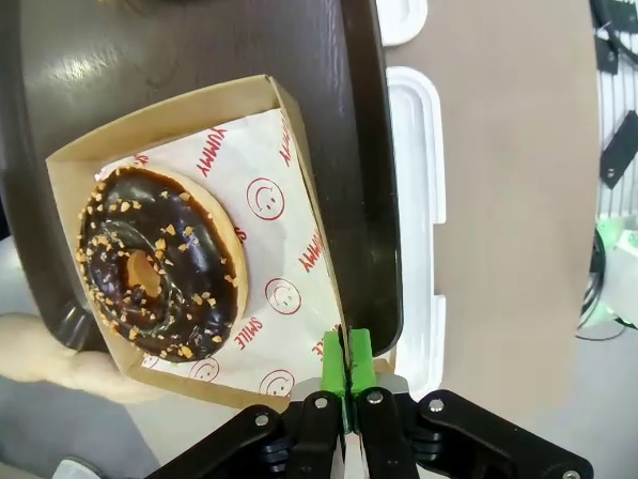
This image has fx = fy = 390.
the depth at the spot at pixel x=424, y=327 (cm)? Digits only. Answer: 51
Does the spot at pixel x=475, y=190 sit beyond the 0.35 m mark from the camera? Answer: Yes
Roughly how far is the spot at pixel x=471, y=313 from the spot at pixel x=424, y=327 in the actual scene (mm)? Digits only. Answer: 72
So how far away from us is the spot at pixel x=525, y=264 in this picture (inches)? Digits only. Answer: 19
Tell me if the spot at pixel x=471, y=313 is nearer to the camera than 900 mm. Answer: Yes
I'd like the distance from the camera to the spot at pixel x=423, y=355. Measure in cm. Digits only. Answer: 53
